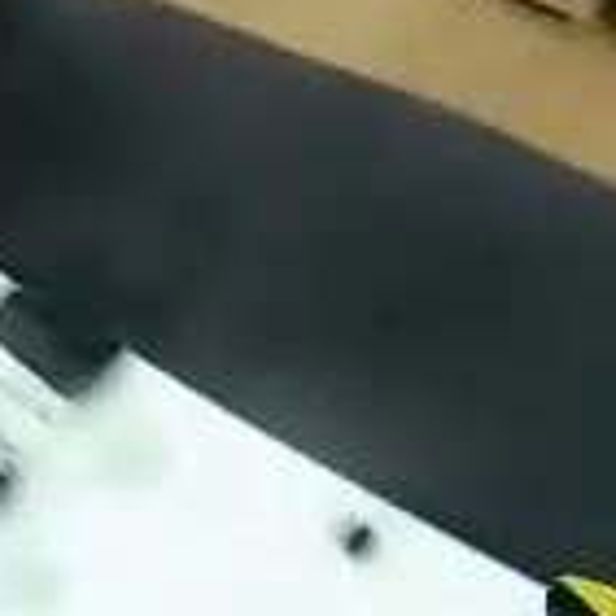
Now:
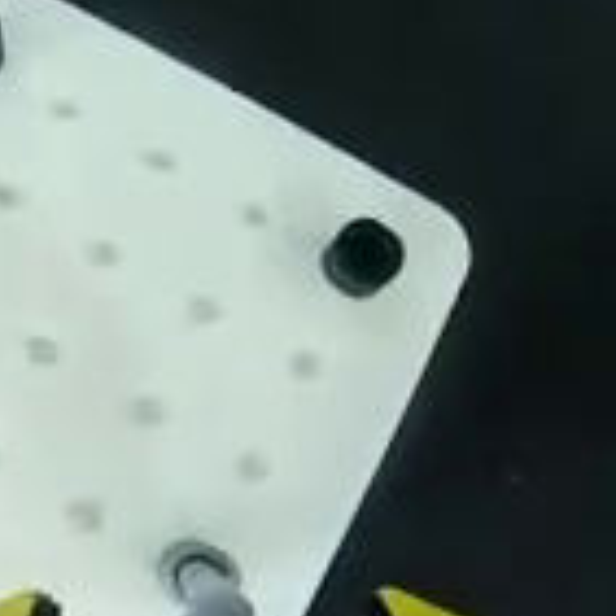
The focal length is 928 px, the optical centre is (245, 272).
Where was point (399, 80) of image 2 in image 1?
[590, 548]
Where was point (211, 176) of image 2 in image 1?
[488, 612]
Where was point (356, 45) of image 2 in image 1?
[566, 530]
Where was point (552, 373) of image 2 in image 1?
out of view
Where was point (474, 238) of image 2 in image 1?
out of view
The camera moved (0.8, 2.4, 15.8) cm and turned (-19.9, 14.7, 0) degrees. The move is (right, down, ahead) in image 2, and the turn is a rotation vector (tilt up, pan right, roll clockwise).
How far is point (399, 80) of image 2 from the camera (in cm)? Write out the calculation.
In image 1: (590, 548)
Lens distortion: too large to triangulate
Depth by eye ≈ 18.3 cm
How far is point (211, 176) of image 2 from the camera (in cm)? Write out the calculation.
In image 1: (488, 612)
Lens distortion: too large to triangulate
Depth by eye ≈ 16.4 cm
